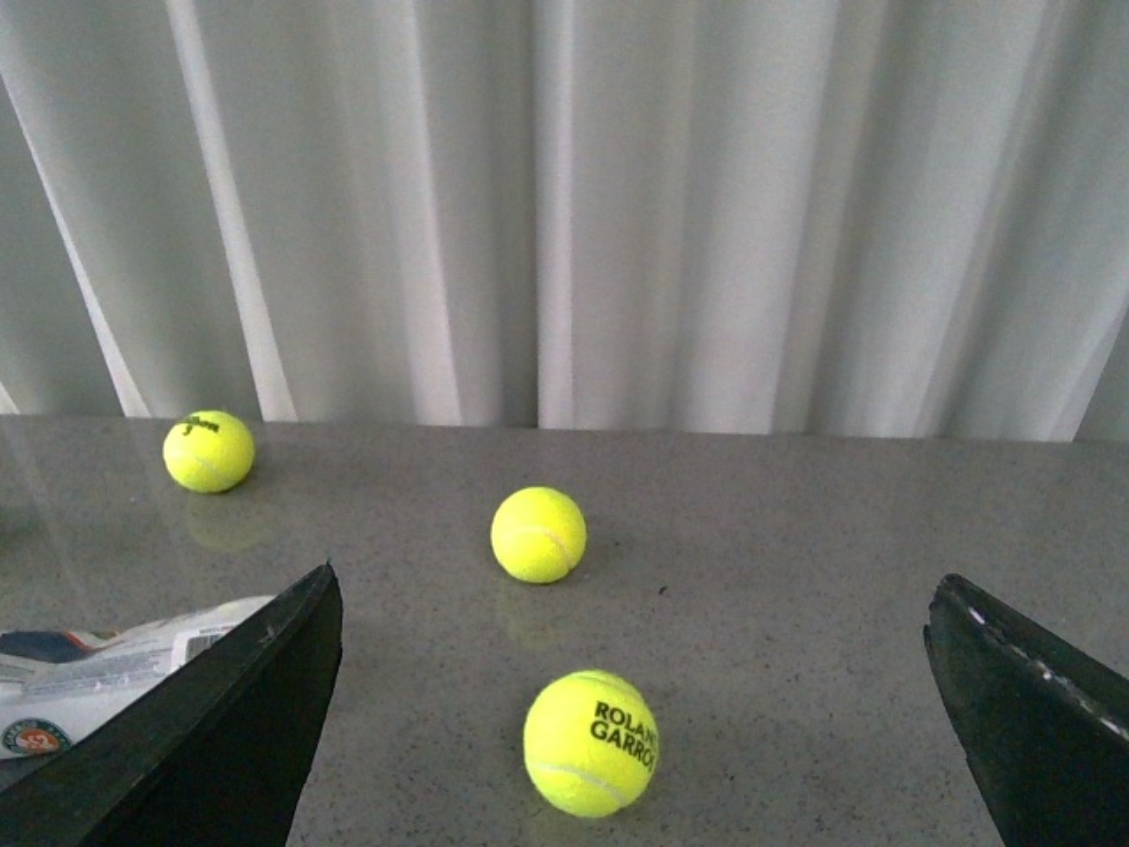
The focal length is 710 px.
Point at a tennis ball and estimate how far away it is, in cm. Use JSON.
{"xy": [590, 724], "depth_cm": 33.0}
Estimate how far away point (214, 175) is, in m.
0.57
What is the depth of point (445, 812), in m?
0.36
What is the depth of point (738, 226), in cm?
60.4
